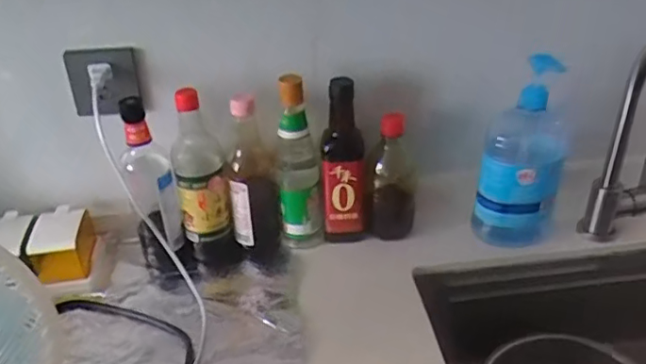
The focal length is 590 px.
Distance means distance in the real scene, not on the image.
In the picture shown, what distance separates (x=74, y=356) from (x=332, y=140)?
427 millimetres

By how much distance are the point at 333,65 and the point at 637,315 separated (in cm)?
62.0

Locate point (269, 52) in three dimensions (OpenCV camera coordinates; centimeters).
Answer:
(-8.3, -20.1, 90.7)

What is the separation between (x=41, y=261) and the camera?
2.606ft

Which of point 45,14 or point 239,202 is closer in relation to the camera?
point 239,202

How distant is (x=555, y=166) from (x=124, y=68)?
0.60 metres

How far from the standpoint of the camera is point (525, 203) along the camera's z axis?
31.88 inches

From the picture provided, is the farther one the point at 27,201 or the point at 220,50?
the point at 220,50

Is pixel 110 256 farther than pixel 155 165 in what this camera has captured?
Yes

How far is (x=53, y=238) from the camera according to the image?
0.80 meters

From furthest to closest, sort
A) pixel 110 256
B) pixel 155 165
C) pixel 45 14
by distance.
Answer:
pixel 45 14, pixel 110 256, pixel 155 165

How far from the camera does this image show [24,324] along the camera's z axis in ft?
1.43

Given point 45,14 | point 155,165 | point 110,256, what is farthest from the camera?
point 45,14

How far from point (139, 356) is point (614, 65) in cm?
70.6

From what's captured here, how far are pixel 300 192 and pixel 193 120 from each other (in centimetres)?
17.3

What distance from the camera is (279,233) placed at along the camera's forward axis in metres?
0.87

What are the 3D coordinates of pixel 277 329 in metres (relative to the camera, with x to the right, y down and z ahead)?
(-0.057, 0.185, 0.737)

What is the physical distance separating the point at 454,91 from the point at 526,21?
0.816ft

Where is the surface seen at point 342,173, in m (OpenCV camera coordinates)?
(0.027, -0.012, 0.812)

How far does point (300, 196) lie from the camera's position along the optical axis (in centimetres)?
81.3

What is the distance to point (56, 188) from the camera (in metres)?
0.87

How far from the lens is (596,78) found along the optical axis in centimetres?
79.6

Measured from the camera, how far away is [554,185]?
0.82 metres
